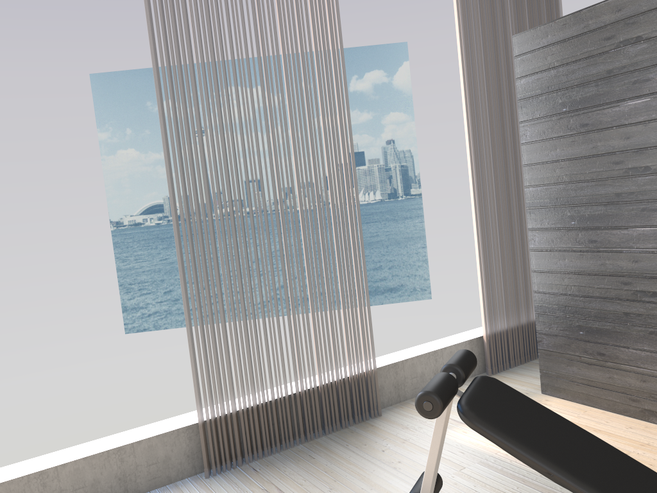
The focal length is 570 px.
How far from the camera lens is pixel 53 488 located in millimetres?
2538

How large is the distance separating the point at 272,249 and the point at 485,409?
102 feet

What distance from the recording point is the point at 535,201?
3.33m

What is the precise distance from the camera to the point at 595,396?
10.4 feet

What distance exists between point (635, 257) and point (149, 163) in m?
31.7

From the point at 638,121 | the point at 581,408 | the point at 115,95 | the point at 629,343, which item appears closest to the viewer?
the point at 638,121

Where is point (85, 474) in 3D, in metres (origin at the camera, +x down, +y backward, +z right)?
(1.04, -2.61, -1.11)

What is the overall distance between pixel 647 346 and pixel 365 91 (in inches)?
1207

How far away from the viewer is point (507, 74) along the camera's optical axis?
3978mm

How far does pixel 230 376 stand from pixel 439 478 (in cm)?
125

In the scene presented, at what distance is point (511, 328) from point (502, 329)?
0.09 m

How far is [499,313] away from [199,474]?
7.32 ft

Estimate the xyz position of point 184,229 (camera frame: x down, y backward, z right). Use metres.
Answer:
(-0.08, -2.76, -0.70)

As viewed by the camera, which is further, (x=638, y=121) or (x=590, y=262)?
(x=590, y=262)

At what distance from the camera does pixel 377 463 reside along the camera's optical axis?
280cm

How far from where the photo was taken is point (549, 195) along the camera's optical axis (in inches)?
128

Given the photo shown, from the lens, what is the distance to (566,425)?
1730 mm

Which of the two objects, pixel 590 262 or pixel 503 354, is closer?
pixel 590 262

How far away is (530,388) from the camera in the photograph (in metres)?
3.58

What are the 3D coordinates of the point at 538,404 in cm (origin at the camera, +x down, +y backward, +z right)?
(50, -179, 66)

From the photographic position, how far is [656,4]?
2.63 meters

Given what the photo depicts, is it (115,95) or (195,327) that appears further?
(115,95)

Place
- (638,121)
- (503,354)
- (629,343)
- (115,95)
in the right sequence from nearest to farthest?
(638,121) → (629,343) → (503,354) → (115,95)
